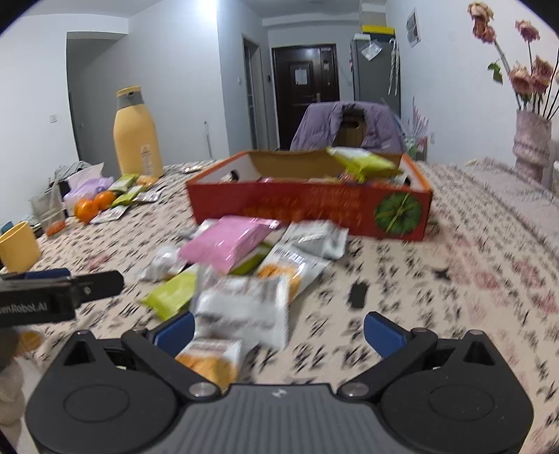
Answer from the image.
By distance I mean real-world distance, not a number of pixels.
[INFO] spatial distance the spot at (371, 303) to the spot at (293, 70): 495.9 centimetres
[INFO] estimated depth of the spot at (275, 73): 396.8 centimetres
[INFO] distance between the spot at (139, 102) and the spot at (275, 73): 442.3 centimetres
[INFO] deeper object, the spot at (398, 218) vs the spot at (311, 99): The spot at (311, 99)
